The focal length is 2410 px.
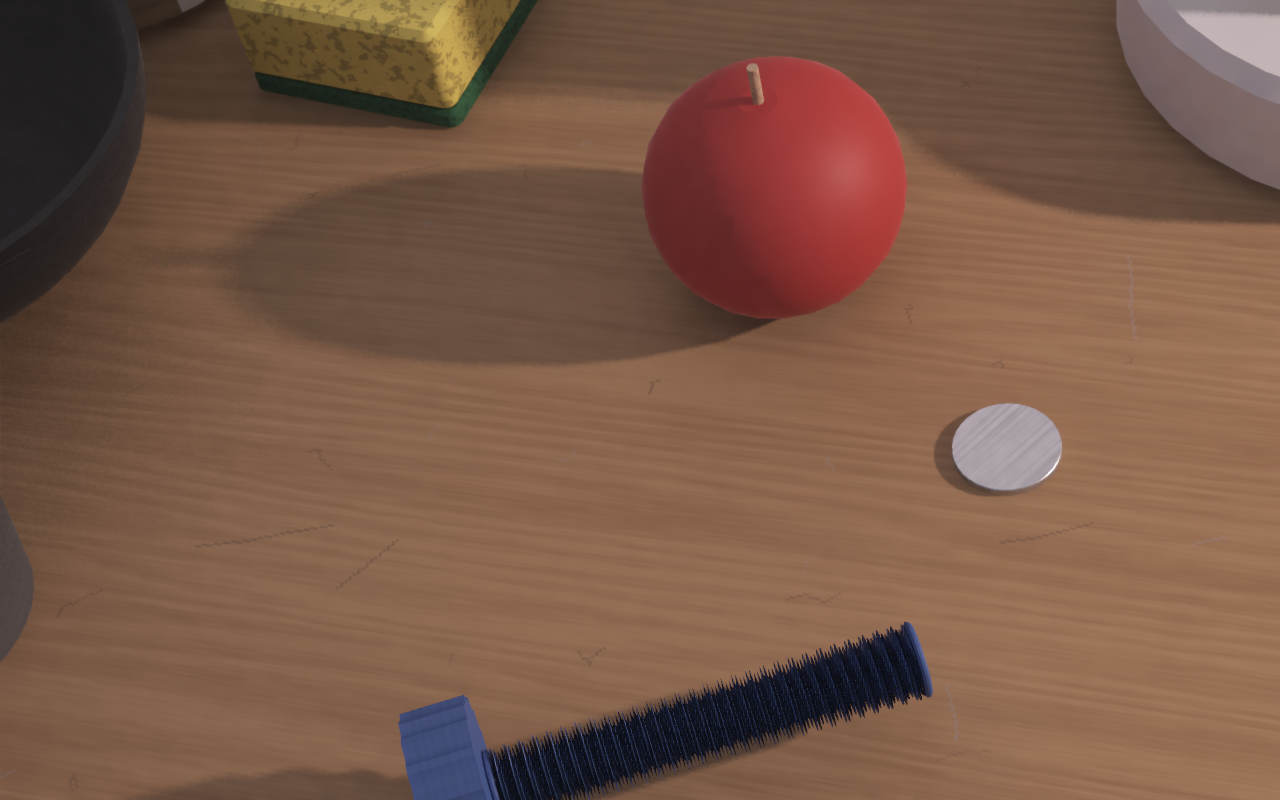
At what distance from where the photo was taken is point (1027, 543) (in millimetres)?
509

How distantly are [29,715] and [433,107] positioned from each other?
7.33 inches

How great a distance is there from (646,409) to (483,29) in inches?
4.88

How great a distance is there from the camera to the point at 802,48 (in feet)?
2.01

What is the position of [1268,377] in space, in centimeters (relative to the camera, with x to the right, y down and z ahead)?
(13.7, -0.5, 52.5)

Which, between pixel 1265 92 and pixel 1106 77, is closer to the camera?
pixel 1265 92

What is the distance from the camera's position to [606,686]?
504 mm

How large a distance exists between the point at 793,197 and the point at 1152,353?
89 millimetres

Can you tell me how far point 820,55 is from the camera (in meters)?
0.61

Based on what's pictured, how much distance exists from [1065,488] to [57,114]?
0.931ft

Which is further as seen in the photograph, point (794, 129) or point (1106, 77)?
point (1106, 77)

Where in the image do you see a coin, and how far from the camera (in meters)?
(1006, 449), 0.522 meters

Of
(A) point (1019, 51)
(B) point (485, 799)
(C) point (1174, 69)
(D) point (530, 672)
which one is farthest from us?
(A) point (1019, 51)

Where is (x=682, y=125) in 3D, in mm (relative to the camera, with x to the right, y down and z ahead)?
(9, -60, 531)

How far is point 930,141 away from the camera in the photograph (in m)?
0.58

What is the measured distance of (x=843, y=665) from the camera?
46.7cm

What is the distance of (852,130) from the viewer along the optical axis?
524mm

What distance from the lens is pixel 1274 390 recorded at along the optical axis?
20.57 inches
